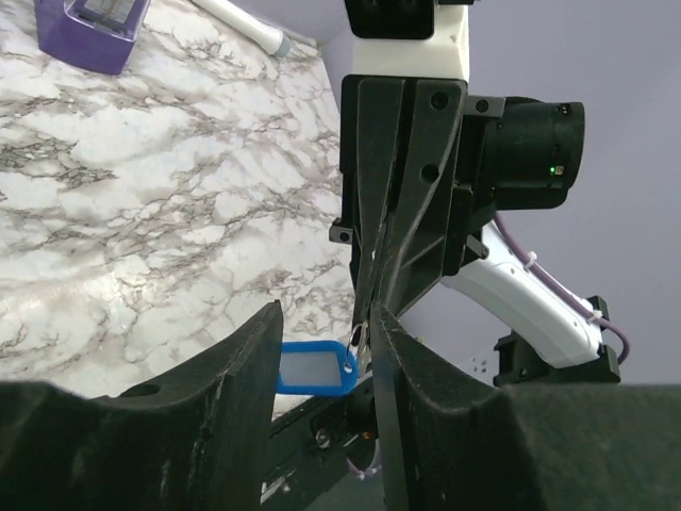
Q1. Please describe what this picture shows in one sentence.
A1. The picture shows black gripper fingers in the foreground near a blue-framed object, with another robotic arm and gripper at the right and a marble-patterned surface holding a few items at the left.

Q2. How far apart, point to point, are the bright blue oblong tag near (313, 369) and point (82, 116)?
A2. 51.2 centimetres

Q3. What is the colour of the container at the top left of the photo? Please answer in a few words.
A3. Purple

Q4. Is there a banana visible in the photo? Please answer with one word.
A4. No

